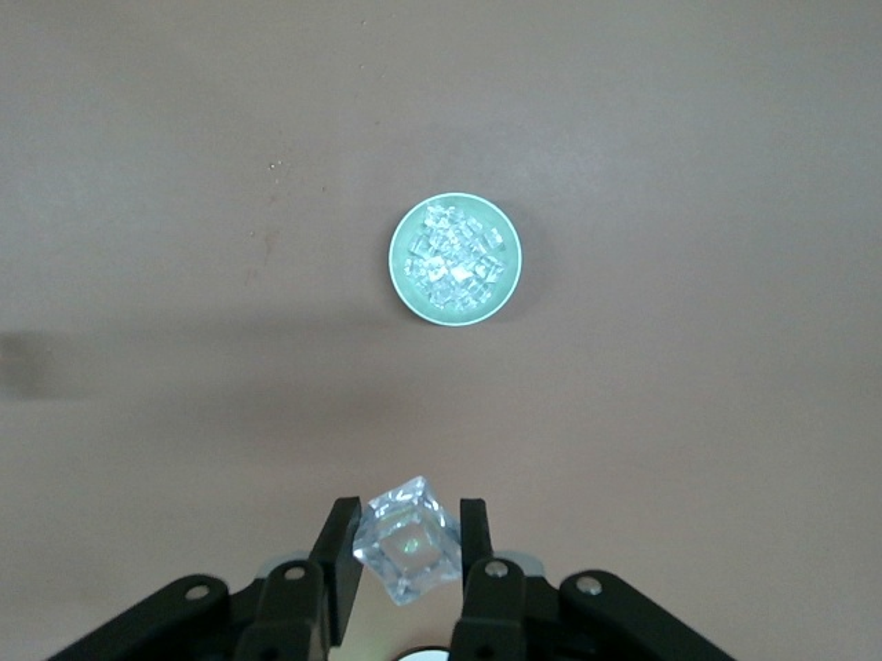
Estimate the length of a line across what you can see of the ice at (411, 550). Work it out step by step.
Physical size ~ 3.5 cm
Edges: (383, 494), (431, 587)
Size in the image = sqrt((431 - 383)**2 + (587 - 494)**2) = 105 px
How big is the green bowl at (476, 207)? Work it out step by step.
Physical size ~ 13.6 cm
Edges: (455, 193), (455, 325)
Size in the image = 325 - 193 = 132 px
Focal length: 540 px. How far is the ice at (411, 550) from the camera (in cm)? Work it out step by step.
Depth = focal length * physical size / size in the image = 540 * 3.5 / 105 = 18.0 cm
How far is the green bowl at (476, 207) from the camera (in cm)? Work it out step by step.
Depth = focal length * physical size / size in the image = 540 * 13.6 / 132 = 55.6 cm
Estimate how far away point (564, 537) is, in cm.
65.7
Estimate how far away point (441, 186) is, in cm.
57.8
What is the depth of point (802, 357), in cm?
61.5
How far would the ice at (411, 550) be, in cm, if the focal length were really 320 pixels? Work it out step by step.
Depth = focal length * physical size / size in the image = 320 * 3.5 / 105 = 10.7 cm
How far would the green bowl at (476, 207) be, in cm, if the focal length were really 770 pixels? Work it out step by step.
Depth = focal length * physical size / size in the image = 770 * 13.6 / 132 = 79.3 cm
